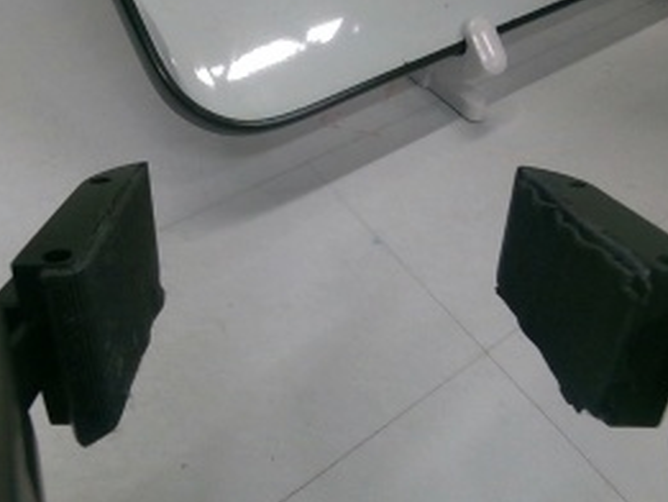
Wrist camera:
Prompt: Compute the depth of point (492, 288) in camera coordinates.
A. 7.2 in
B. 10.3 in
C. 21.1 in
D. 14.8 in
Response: A

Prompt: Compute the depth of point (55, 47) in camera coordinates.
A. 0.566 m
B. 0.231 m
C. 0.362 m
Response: B

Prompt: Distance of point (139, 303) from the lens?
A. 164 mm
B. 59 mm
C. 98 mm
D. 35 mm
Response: C

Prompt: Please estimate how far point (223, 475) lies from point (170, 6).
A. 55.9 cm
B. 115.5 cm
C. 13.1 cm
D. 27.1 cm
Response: C

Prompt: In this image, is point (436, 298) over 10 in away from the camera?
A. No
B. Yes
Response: A

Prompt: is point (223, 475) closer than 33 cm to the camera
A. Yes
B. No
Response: A

